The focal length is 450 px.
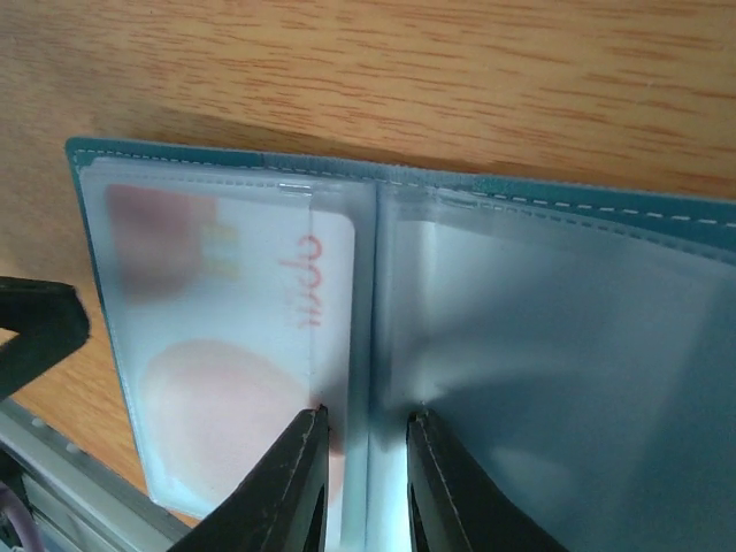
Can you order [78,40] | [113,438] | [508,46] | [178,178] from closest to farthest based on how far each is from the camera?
[508,46] < [178,178] < [78,40] < [113,438]

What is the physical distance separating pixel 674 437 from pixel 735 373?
1.4cm

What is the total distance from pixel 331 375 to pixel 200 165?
0.050 metres

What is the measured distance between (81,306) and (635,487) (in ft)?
0.413

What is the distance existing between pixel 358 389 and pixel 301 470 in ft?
0.078

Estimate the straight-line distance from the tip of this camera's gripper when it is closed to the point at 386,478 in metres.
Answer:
0.013

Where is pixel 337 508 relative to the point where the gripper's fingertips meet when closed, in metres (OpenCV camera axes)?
(-0.007, 0.020, 0.007)

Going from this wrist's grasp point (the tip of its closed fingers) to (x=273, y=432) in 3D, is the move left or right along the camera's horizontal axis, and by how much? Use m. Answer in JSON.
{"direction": "left", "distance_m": 0.021}

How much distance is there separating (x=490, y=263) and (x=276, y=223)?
38mm

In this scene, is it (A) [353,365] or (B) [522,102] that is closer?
(B) [522,102]

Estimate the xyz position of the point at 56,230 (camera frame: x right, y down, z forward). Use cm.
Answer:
(-9.8, -1.3, 14.3)

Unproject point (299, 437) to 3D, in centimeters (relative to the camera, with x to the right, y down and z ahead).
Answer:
(-1.1, 2.9, 7.8)

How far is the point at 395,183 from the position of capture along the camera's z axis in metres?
0.078

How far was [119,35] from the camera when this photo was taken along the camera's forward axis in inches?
4.00

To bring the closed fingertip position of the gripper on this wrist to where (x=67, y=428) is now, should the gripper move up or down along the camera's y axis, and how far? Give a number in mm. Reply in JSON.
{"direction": "down", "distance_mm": 33}

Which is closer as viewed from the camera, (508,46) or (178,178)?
(508,46)

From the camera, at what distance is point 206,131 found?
0.099 meters

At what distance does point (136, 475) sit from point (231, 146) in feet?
0.482

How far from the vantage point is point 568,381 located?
0.075 m

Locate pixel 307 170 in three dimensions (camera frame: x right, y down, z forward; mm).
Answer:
(-11, -20, 87)

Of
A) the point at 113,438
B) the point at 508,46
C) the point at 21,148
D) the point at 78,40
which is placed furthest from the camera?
the point at 113,438

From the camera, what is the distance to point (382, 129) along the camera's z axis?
0.079m

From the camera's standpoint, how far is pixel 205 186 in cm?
8.5

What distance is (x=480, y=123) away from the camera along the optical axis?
2.79 inches

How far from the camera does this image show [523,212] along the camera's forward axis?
0.069 metres

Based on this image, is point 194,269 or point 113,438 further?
point 113,438

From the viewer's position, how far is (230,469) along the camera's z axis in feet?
0.366
